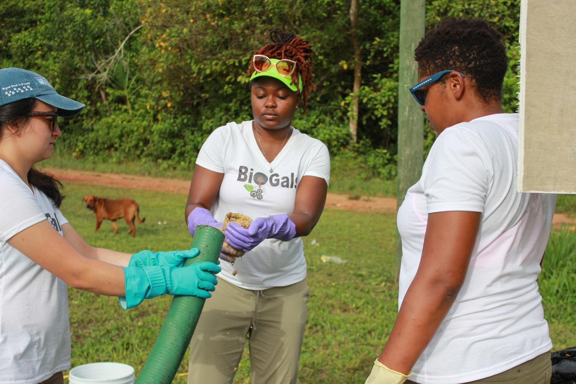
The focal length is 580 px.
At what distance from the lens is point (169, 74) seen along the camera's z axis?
17.3 m

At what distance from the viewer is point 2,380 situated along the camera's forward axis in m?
2.03

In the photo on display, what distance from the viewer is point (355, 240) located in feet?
28.3

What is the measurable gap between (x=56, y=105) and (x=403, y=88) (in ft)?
13.4

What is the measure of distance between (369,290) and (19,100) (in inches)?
181

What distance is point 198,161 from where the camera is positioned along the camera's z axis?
2.91m

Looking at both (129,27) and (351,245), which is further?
(129,27)

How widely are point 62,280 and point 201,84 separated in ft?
55.0

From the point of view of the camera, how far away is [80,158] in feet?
64.1

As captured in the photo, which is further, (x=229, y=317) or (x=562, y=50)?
(x=229, y=317)

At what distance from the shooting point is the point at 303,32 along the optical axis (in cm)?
1562

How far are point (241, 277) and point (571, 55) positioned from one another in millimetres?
1861

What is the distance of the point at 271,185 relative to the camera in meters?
2.88

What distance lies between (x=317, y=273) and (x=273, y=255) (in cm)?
384

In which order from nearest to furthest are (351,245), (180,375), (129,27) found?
(180,375) → (351,245) → (129,27)

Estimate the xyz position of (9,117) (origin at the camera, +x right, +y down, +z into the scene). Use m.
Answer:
(-1.00, -0.27, 2.07)

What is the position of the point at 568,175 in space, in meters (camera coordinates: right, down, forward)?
(0.70, -0.04, 1.45)

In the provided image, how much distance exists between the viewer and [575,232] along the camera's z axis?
6.07 meters

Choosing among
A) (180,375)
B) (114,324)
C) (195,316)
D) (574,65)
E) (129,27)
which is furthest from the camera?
(129,27)

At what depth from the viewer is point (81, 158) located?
765 inches

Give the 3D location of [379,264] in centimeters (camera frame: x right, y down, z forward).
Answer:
(115, 90, 718)

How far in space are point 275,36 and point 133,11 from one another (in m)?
18.1

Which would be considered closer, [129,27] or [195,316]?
[195,316]
